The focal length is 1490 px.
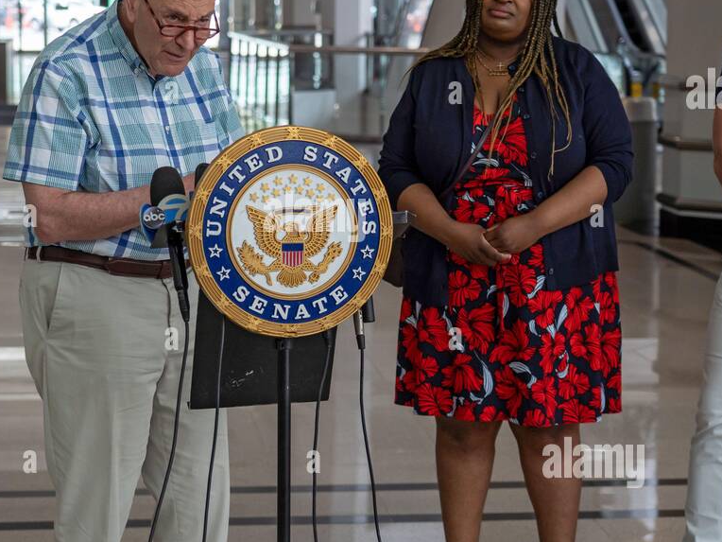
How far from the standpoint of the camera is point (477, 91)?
9.84ft

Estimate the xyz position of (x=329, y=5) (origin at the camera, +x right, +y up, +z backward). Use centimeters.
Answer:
(-41, 340, -1901)

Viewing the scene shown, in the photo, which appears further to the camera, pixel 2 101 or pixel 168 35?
pixel 2 101

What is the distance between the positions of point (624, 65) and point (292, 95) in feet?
10.1

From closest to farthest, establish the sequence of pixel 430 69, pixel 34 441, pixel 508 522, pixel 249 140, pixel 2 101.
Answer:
1. pixel 249 140
2. pixel 430 69
3. pixel 508 522
4. pixel 34 441
5. pixel 2 101

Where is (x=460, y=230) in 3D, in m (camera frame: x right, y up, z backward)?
(0.19, 0.08, -2.90)

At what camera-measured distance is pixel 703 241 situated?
29.1 ft

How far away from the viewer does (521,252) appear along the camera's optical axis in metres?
2.96

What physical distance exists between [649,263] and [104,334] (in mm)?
6157

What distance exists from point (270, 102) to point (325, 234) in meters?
11.9

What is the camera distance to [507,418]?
3054 millimetres

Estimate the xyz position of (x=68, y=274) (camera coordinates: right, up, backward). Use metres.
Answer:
(-0.46, -0.01, -2.35)

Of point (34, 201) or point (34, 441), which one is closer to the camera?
point (34, 201)

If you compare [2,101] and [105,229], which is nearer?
[105,229]

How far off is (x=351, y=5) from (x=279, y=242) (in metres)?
17.0

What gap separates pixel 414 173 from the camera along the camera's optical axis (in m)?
3.09

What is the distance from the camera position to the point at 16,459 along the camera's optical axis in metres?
4.42

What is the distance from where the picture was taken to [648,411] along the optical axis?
503 centimetres

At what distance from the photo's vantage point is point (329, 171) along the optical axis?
6.69ft

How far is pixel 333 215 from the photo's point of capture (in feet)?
6.69

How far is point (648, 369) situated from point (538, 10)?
2.94 metres

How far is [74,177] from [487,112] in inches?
39.5

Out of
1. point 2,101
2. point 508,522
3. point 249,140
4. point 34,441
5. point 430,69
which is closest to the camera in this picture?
point 249,140
